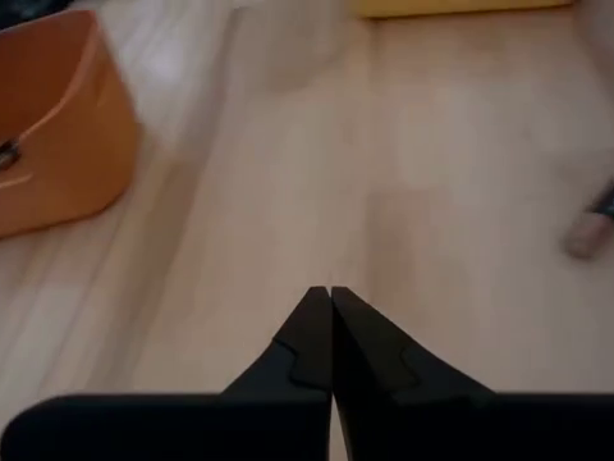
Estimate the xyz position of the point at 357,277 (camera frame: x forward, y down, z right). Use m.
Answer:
(0.207, 0.023, 0.025)

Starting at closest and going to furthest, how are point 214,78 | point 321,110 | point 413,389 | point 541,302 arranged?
point 413,389 < point 541,302 < point 321,110 < point 214,78

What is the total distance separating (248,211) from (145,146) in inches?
4.64

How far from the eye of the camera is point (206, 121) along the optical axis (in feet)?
1.019

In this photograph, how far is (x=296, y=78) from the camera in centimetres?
31.9

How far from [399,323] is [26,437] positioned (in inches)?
6.68

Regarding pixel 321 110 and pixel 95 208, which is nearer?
pixel 95 208

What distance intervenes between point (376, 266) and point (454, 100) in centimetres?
13.2

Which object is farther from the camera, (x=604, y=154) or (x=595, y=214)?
(x=604, y=154)

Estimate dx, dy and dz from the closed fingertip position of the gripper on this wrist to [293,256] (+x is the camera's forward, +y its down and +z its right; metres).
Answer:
(0.112, -0.006, -0.012)

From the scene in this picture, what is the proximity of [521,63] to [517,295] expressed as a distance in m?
0.173

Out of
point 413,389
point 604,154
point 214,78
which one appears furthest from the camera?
point 214,78

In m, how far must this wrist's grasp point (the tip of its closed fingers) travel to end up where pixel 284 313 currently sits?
0.097

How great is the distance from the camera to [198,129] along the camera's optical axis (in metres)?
0.306

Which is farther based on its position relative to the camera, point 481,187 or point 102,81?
point 102,81

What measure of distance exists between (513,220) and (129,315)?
205 mm

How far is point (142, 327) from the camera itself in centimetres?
21.3

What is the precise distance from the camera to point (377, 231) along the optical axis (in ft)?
0.726

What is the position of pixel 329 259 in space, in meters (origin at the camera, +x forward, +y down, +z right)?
(0.217, 0.015, 0.011)

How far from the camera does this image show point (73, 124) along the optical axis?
22.3cm

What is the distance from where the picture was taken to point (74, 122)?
0.735 ft

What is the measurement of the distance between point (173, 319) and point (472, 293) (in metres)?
0.148

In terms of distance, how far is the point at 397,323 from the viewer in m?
0.190

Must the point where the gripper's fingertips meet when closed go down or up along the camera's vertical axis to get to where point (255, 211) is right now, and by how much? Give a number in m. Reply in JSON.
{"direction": "up", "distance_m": 0.031}

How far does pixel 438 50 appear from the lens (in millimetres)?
305

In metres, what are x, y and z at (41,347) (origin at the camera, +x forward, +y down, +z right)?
(0.217, 0.064, -0.145)

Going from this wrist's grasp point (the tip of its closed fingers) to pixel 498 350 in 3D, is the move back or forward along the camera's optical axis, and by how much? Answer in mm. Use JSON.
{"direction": "forward", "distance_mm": 65}
